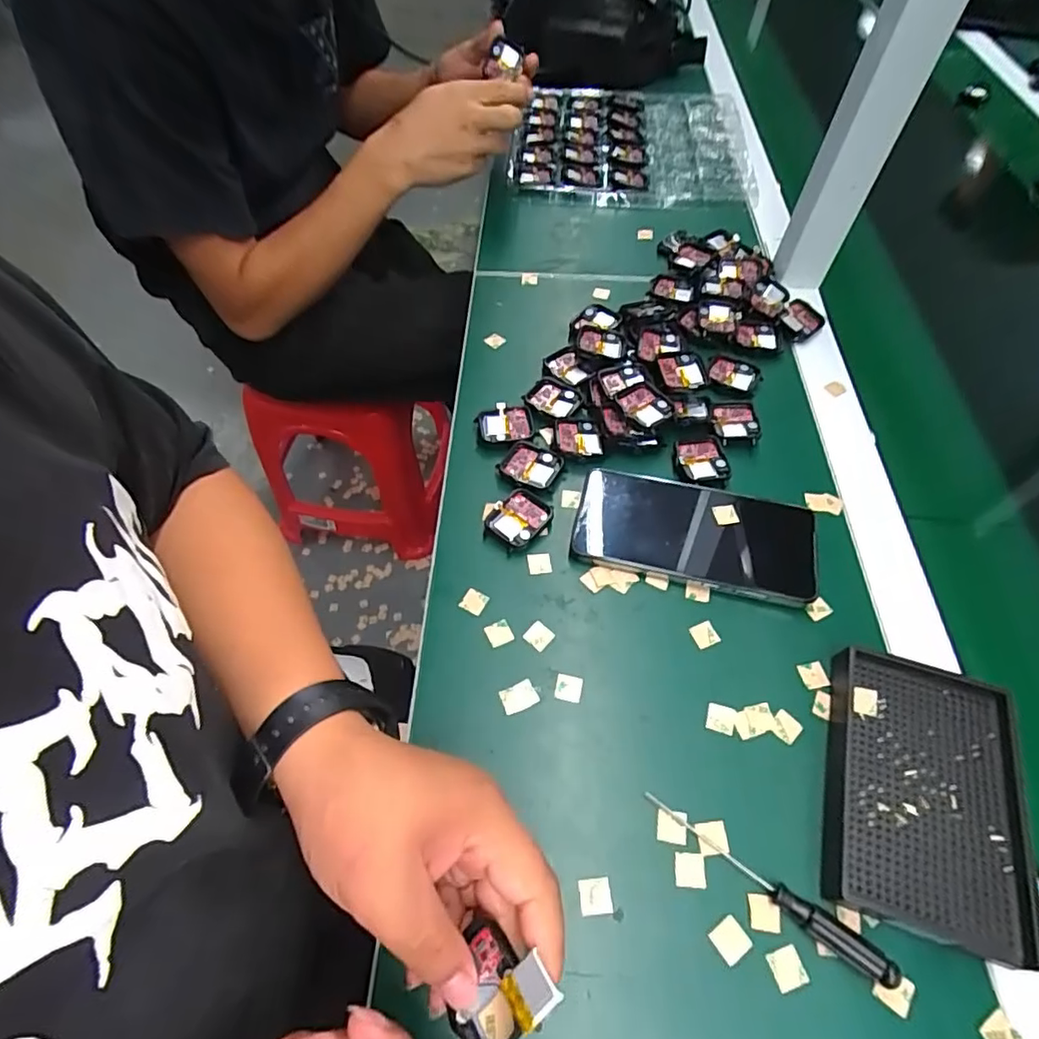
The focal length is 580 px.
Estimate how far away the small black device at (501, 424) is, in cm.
46.1
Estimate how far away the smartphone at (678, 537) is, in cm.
40.7
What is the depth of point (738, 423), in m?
0.458
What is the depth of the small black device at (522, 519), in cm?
41.6
